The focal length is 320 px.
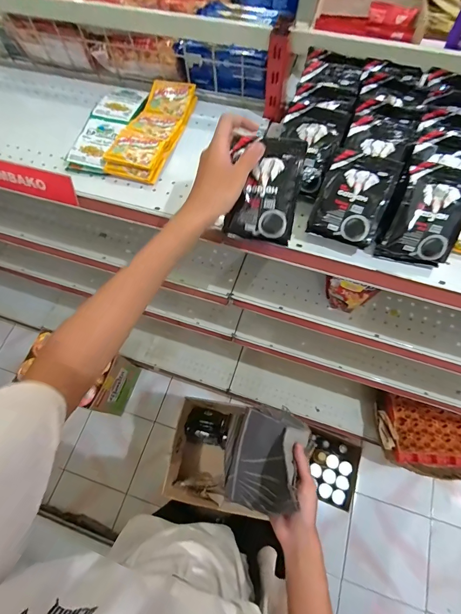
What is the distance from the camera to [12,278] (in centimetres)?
167.0

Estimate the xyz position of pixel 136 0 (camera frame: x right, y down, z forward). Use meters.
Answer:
(-0.173, -0.563, 0.580)

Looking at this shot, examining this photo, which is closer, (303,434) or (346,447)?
(303,434)

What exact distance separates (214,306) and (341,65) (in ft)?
2.122

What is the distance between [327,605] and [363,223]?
1.601ft

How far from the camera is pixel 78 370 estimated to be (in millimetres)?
354

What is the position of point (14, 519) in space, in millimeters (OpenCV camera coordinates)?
(-178, 175, 260)

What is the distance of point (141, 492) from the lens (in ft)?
4.333

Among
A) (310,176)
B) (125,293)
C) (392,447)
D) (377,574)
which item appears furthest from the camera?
(377,574)

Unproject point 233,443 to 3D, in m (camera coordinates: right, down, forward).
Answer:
(0.005, 0.222, 0.515)

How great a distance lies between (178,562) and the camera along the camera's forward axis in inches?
17.24

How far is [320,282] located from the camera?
70.7 cm

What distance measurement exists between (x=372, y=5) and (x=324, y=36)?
257mm

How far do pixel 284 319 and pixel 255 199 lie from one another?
0.370 metres

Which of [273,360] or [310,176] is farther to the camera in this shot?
[273,360]

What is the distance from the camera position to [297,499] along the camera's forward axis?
0.435 m

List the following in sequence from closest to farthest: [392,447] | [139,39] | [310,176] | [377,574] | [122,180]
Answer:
[310,176] < [122,180] < [139,39] < [392,447] < [377,574]

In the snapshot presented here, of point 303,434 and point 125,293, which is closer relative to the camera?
point 125,293

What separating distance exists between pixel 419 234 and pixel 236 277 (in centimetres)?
39.7

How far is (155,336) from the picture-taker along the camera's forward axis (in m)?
1.353

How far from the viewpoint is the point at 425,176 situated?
418mm

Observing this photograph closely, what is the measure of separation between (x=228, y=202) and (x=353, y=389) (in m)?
1.081

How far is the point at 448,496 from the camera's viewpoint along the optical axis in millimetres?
1256
